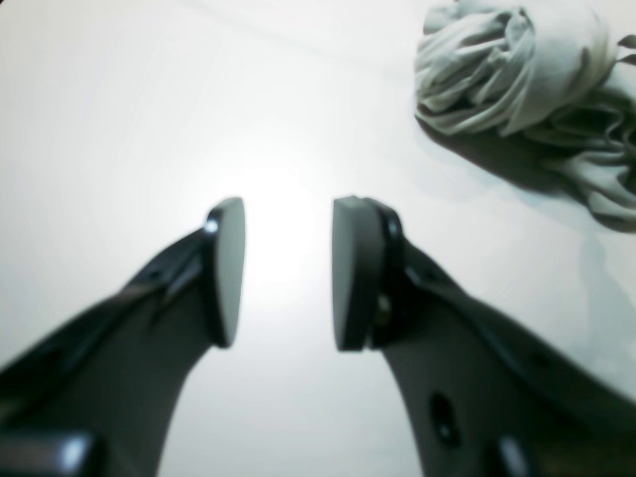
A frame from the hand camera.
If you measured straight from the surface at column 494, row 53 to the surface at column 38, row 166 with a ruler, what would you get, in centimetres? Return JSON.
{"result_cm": 37.9}
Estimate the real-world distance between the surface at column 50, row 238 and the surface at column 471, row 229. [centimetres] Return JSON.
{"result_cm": 32.6}
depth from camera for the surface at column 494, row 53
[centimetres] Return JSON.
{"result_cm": 23.8}
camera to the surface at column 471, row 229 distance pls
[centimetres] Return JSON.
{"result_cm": 27.5}
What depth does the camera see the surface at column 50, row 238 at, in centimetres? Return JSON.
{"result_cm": 27.2}
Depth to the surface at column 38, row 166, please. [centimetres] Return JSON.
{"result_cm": 31.1}
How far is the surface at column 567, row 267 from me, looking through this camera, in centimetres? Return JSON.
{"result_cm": 25.8}
